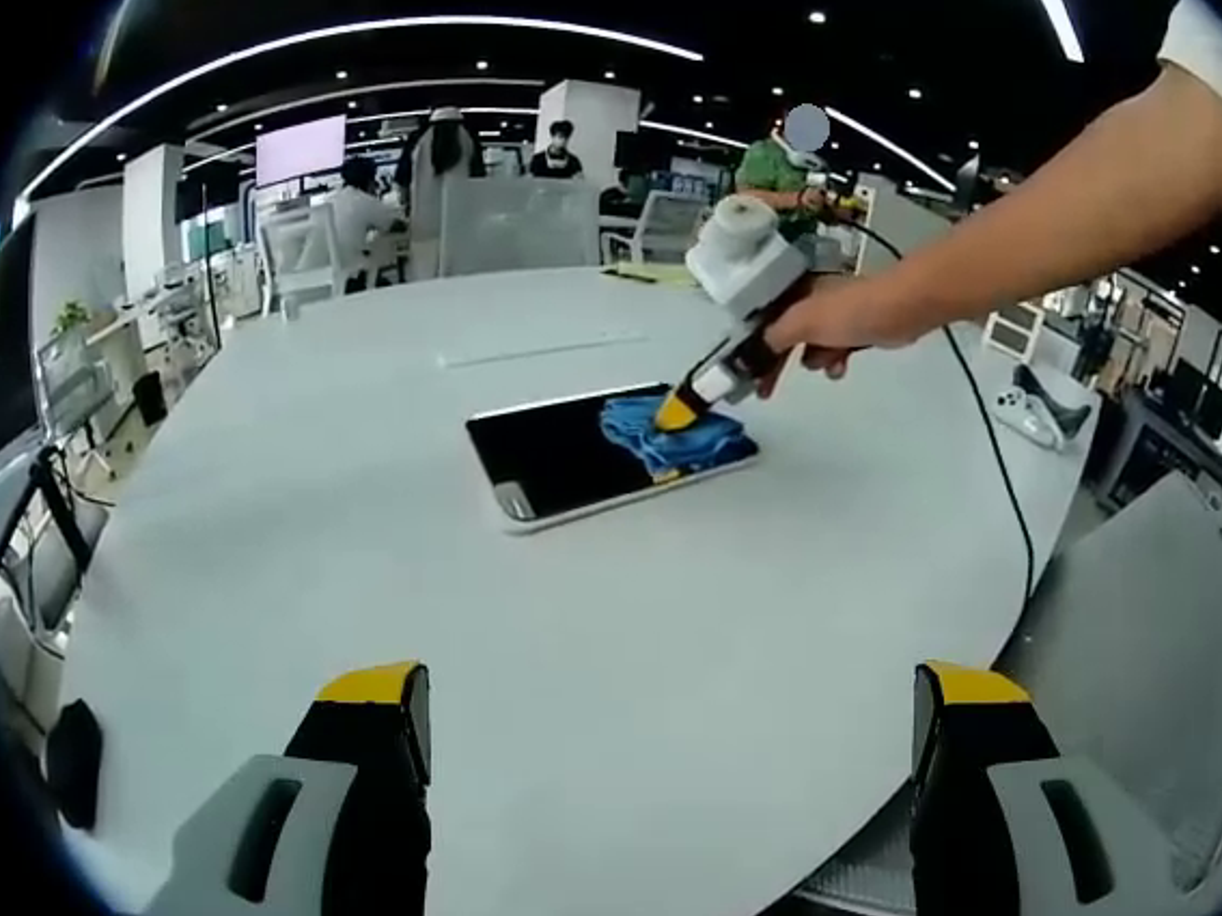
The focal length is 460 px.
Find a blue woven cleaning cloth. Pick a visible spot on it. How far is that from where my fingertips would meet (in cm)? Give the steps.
Where the fingertips would meet: at (650, 646), depth ≈ 12.4 cm
Blue woven cleaning cloth: at (712, 442), depth ≈ 39.3 cm
Ahead = object depth − fingertip depth = 39.3 − 12.4 = 26.9 cm
Right of the fingertips ≈ 4.8 cm
Down from the fingertips ≈ -7.3 cm
Straight-line distance = √(ahead² + right² + down²) = √(26.9² + 4.8² + (-7.3)²) = 28.3 cm
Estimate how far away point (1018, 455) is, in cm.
50.5
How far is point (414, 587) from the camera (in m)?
0.252
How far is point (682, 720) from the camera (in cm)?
20.5
